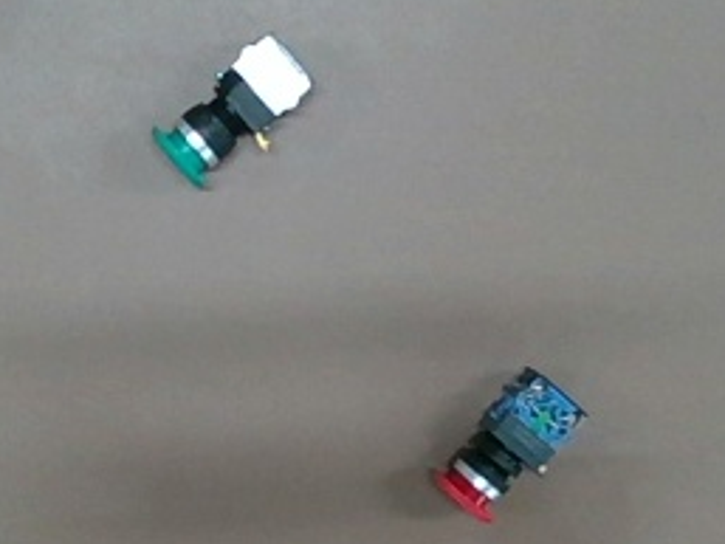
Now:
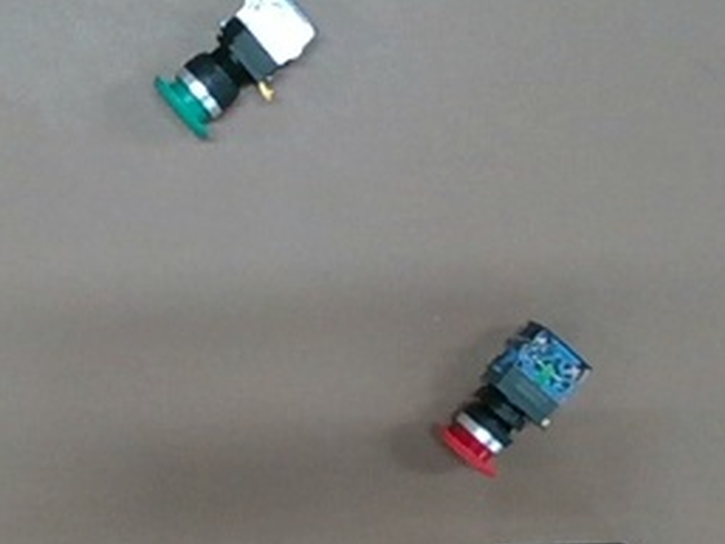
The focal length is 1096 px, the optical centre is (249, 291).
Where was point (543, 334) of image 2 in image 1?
[539, 380]
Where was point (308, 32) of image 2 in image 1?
[304, 83]
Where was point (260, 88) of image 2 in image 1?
[257, 139]
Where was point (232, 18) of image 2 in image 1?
[229, 69]
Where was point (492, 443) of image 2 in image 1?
[489, 490]
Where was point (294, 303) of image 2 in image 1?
[291, 349]
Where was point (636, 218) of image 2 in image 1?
[630, 265]
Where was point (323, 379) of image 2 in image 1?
[320, 425]
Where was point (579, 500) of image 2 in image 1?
out of view
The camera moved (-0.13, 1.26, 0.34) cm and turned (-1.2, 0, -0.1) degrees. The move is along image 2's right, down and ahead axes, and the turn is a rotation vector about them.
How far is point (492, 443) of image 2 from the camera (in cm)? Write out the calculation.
Match in image 1: (489, 490)
Lens distortion: small
Without the rotation = (489, 490) rotated by (1.2, 0, 0.1) degrees = (488, 467)
Shift in y = 467 - 443 = 24 px
Pixels from centre = 467 - 291 = 176 px
Depth = (focal length * move down - pixels from centre * move ahead) / shift = (1096 * 1.26 - 176 * 0.34) / 24 = (1380.96 - 59.84) / 24 = 1321.12 / 24 = 55.0 cm
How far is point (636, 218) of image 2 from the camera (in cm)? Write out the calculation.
Match in image 1: (630, 265)
Lens distortion: small
Without the rotation = (630, 265) rotated by (1.2, 0, 0.1) degrees = (630, 243)
Shift in y = 243 - 218 = 25 px
Pixels from centre = 243 - 291 = -48 px
Depth = (focal length * move down - pixels from centre * move ahead) / shift = (1096 * 1.26 - (-48) * 0.34) / 25 = (1380.96 - (-16.32)) / 25 = 1397.28 / 25 = 55.9 cm
